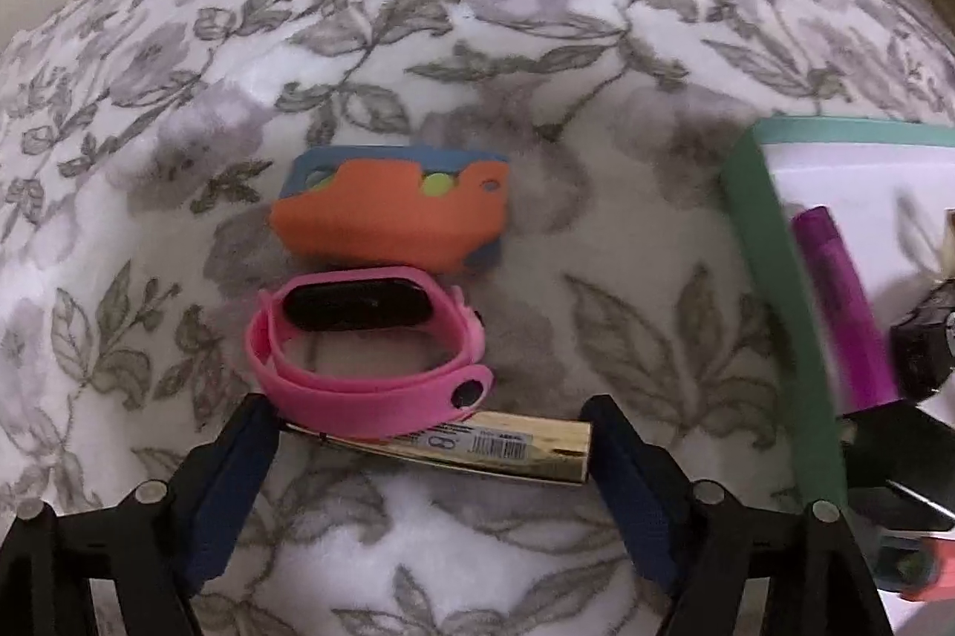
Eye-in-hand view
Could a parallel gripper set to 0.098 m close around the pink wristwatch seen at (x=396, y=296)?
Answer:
yes
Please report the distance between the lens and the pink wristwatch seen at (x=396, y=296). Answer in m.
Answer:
0.123
